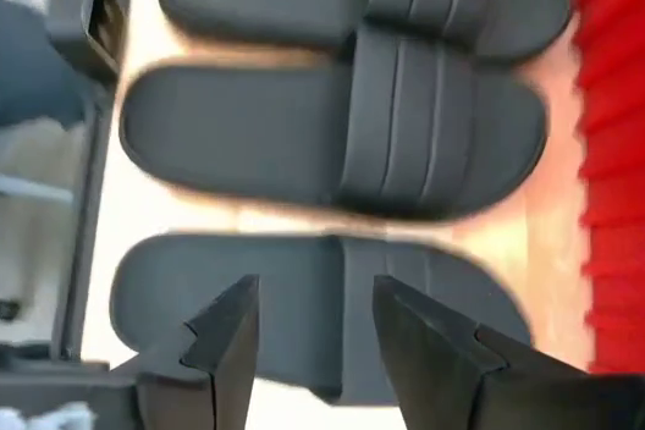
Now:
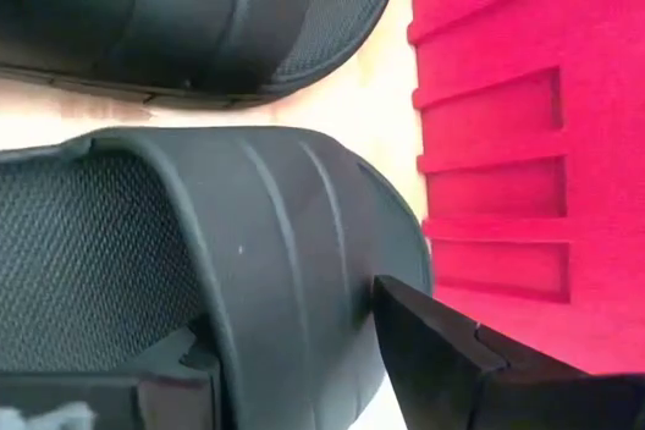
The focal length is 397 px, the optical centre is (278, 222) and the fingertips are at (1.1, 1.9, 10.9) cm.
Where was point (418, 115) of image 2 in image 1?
[588, 231]
